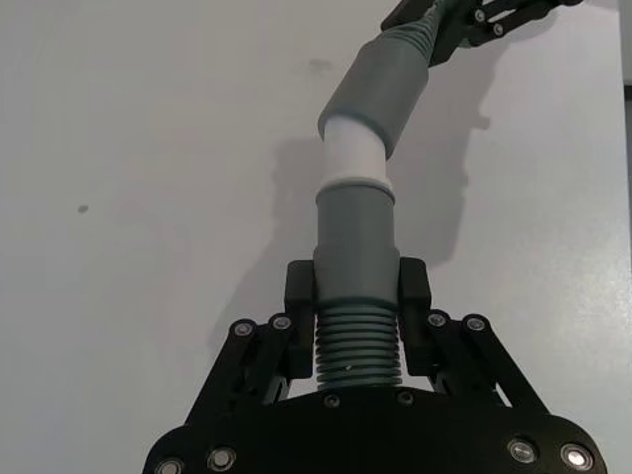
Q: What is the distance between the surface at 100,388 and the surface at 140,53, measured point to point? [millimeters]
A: About 255 mm.
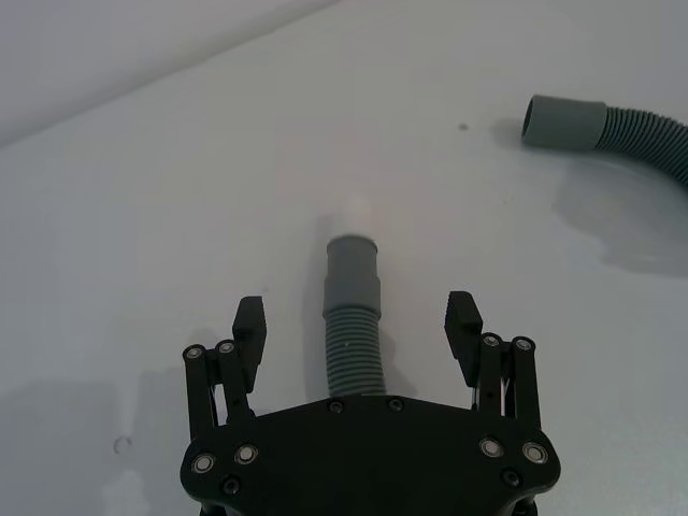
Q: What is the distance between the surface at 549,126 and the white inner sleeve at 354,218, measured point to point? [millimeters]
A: About 132 mm.
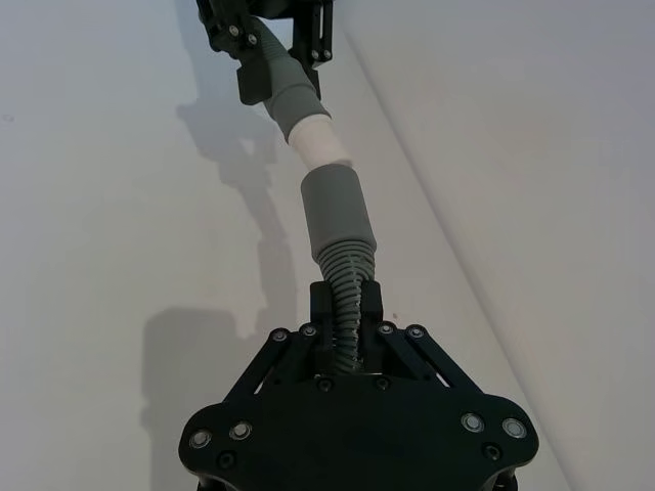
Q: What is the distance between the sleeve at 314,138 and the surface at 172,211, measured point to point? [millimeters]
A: About 158 mm.
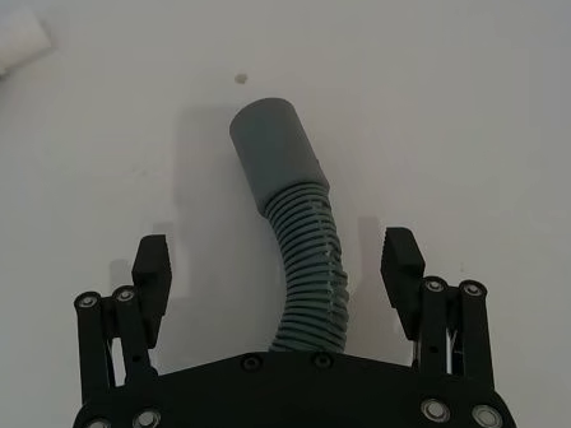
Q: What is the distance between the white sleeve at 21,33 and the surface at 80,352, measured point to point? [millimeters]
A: About 149 mm.
